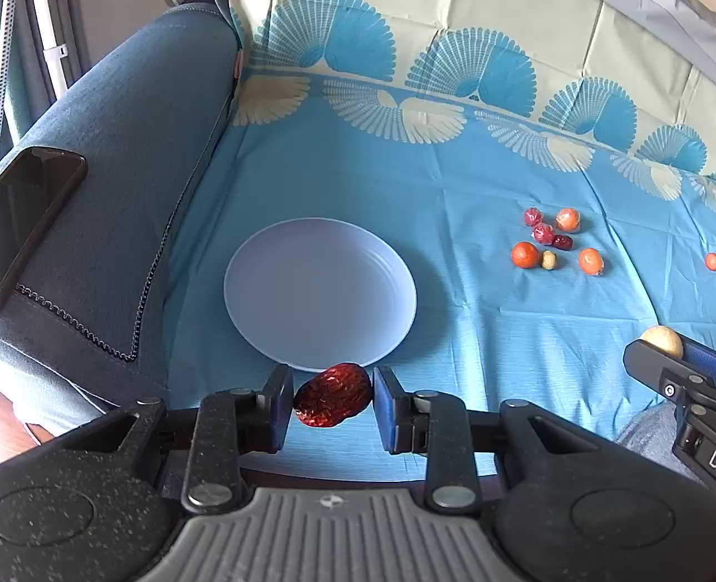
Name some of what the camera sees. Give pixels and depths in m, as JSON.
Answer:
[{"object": "empty pale plate", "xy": [319, 292], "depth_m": 0.444}, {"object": "loose fruits", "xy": [556, 242], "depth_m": 0.555}, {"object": "phone", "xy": [8, 228], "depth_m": 0.226}, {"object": "wrinkled red date", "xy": [332, 396], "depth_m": 0.142}, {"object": "denim-blue armrest", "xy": [124, 136], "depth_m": 0.347}]

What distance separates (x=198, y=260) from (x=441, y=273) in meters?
0.286

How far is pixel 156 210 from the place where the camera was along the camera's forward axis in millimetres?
386

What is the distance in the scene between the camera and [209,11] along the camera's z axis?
1.939ft

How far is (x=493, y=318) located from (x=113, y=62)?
1.912 feet

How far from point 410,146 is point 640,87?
60.1 centimetres

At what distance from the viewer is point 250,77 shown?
663 millimetres

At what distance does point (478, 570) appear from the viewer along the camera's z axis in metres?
0.046

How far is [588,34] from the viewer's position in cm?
63.3

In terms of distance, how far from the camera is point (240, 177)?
1.766 feet

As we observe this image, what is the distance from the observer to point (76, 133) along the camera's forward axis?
31.1 cm

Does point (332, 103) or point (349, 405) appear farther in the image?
point (332, 103)

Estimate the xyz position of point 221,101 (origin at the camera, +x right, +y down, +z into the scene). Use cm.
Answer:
(-21.5, -30.1, 58.3)

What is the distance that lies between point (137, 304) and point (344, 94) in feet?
1.815

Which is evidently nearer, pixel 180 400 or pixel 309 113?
pixel 180 400

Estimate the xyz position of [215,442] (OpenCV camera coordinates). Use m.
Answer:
(-0.029, 0.031, 0.077)

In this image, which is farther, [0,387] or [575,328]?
[575,328]

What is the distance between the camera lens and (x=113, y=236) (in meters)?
0.309
